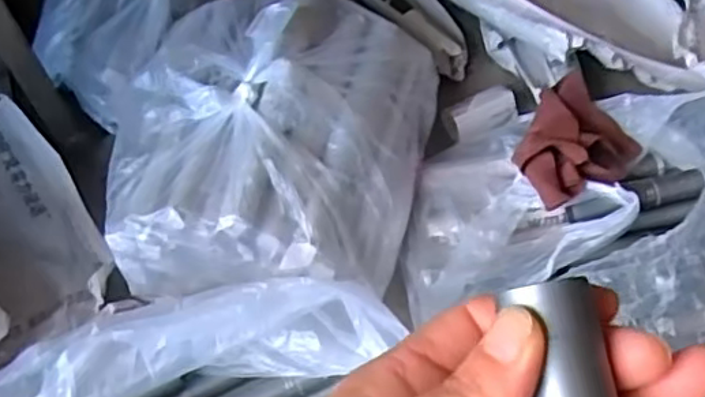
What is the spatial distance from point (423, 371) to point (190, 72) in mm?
557

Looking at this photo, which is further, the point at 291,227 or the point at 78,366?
the point at 291,227

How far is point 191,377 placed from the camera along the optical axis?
682 millimetres

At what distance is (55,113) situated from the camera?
30.42 inches

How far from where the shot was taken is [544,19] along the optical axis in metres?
0.771

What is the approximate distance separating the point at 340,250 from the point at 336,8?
24.2 centimetres

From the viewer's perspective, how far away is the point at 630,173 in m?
0.731

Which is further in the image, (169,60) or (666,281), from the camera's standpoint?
(169,60)

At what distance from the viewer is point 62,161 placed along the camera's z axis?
792mm

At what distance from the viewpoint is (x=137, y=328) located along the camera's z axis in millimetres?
586

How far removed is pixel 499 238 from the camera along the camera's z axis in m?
0.694

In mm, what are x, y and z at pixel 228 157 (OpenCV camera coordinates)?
(-108, -35, 669)

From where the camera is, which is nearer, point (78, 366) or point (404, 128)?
point (78, 366)

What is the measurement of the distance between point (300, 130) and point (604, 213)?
0.280 m

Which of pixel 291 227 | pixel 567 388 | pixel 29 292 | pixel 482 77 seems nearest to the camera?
pixel 567 388

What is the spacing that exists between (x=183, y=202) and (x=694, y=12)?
21.32 inches

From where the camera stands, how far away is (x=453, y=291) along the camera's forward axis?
67.0 centimetres

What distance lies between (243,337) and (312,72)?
0.250 metres

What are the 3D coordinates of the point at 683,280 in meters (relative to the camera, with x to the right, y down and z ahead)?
(0.269, 0.066, 0.626)

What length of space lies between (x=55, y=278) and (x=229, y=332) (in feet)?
0.718

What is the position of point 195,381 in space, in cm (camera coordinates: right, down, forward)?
(-14.0, 16.3, 68.1)

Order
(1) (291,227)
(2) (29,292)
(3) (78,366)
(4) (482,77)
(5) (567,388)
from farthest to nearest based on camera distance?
(4) (482,77) → (2) (29,292) → (1) (291,227) → (3) (78,366) → (5) (567,388)

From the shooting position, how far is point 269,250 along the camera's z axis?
0.652m
